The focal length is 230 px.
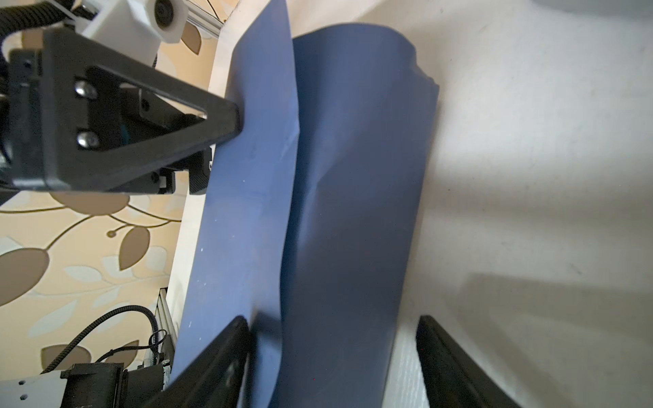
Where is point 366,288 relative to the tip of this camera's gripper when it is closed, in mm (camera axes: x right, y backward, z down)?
(16, -8, -13)

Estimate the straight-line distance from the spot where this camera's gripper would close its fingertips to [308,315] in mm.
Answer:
16

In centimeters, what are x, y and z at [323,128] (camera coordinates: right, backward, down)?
(-0.4, -8.3, -2.4)

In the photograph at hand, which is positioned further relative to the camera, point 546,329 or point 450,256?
point 450,256

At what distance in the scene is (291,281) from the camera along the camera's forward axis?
80 mm

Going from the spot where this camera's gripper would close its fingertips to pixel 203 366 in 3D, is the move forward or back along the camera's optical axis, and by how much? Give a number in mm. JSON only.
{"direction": "back", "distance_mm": 28}

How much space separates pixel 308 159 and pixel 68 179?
0.345 ft

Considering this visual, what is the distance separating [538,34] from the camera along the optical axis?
9.9cm

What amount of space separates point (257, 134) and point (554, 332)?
0.142m

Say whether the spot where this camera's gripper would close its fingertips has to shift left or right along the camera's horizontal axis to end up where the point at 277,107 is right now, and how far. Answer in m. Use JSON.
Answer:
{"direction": "left", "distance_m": 0.022}

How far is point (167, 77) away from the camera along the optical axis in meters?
0.114

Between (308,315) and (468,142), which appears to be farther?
(468,142)

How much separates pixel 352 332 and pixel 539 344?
7.2 centimetres

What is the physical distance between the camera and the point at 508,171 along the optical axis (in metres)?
0.100

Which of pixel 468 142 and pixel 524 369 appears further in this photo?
pixel 468 142

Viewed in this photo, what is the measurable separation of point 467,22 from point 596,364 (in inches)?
5.89

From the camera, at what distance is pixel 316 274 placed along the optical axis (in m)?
0.084

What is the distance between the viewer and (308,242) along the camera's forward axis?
0.266 ft

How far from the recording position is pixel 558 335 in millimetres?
84

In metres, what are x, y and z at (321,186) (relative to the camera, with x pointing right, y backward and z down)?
(-0.004, -0.082, -0.004)

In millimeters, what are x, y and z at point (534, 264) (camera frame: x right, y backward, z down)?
(80, -91, 25)

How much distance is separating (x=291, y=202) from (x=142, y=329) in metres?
0.848

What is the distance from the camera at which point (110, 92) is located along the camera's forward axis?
111mm

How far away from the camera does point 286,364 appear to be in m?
0.080

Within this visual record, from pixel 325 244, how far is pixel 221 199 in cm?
7.7
